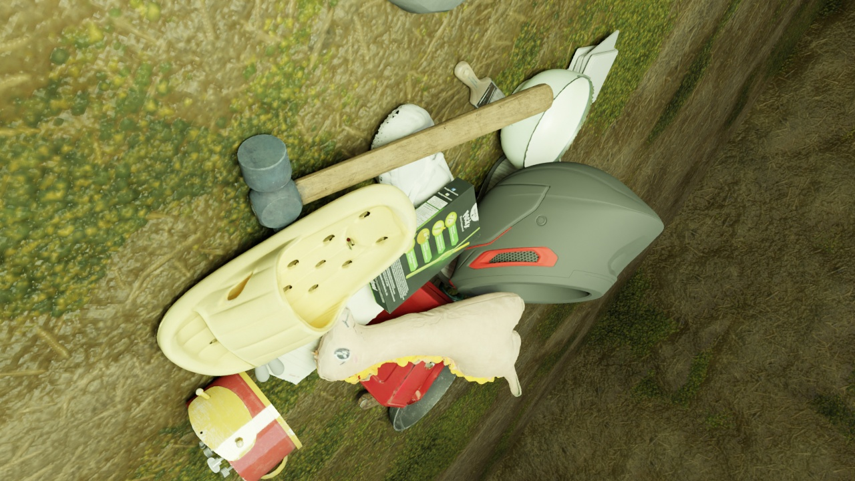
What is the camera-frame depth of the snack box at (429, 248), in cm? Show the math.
Edge pixels: (474, 191), (373, 294)
Actual size parallel to the image plane ≈ 15.9 cm
Size in the image = sqrt((474 - 373)^2 + (294 - 191)^2) = 144 px
Focal length ≈ 610 px
Distance = focal length * actual size / size in the image = 610 * 15.9 / 144 = 67.4 cm
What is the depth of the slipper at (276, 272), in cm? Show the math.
Edge pixels: (168, 359), (414, 210)
Actual size parallel to the image plane ≈ 25.9 cm
Size in the image = sqrt((414 - 168)^2 + (359 - 210)^2) = 288 px
Distance = focal length * actual size / size in the image = 610 * 25.9 / 288 = 54.9 cm
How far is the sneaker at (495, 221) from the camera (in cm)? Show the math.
Edge pixels: (559, 162), (445, 279)
Actual size parallel to the image plane ≈ 24.9 cm
Size in the image = sqrt((559 - 445)^2 + (279 - 162)^2) = 163 px
Distance = focal length * actual size / size in the image = 610 * 24.9 / 163 = 93.2 cm
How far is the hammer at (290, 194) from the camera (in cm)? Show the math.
Edge pixels: (238, 158), (552, 103)
Actual size parallel to the image plane ≈ 30.7 cm
Size in the image = sqrt((552 - 238)^2 + (158 - 103)^2) = 319 px
Distance = focal length * actual size / size in the image = 610 * 30.7 / 319 = 58.7 cm
